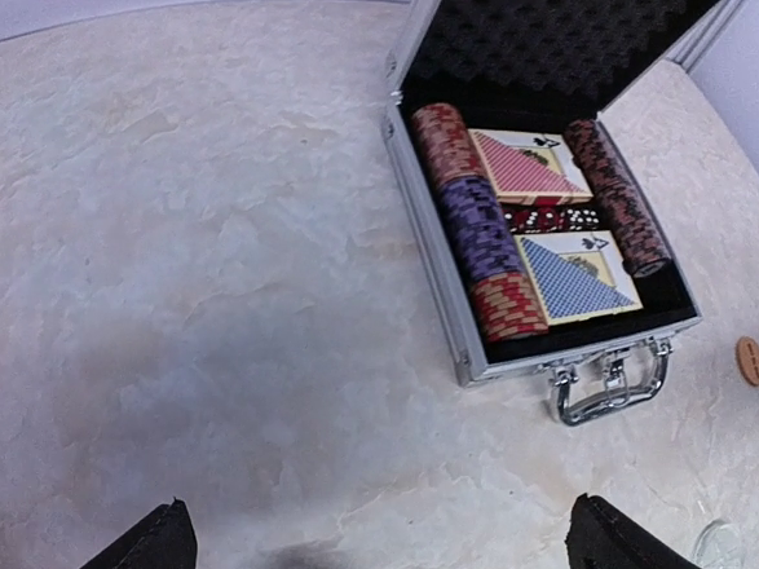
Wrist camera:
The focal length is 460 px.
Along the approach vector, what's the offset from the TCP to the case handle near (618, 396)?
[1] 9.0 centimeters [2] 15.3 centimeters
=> 2
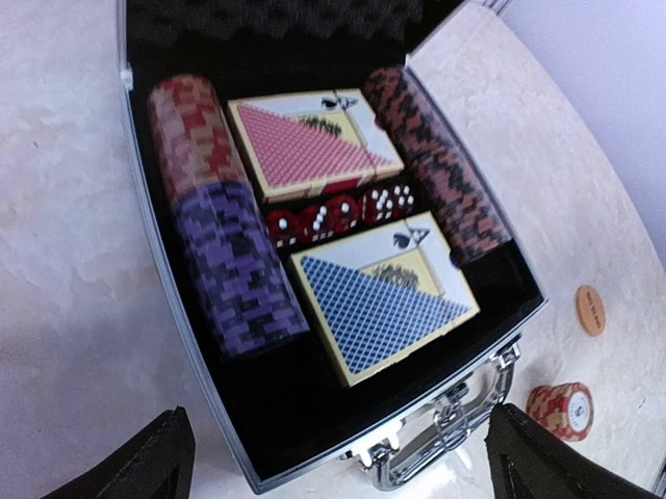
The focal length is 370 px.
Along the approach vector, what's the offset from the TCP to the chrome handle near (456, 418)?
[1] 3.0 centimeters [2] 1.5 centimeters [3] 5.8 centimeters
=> 3
